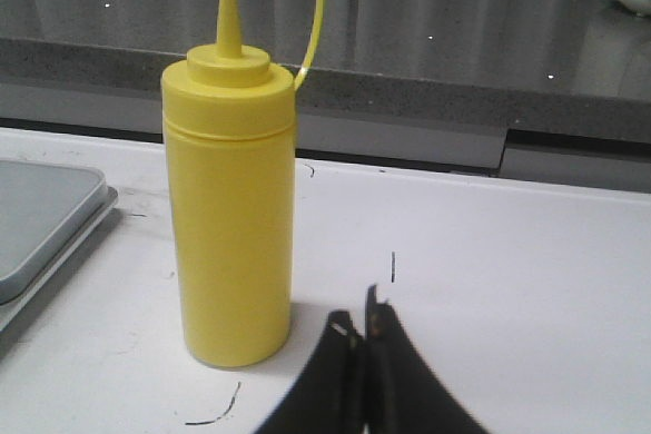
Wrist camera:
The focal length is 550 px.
How far sideways must you move the gripper to be aligned with the bottle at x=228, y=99? (in mm) No need to be exact.
Answer:
57 mm to the left.
tcp to the bottle along the approach axis, how far
(in mm) No need to be exact.
Answer:
Roughly 135 mm.
To get the bottle straight ahead of the gripper, up or down in its camera view?
Answer:
Up.
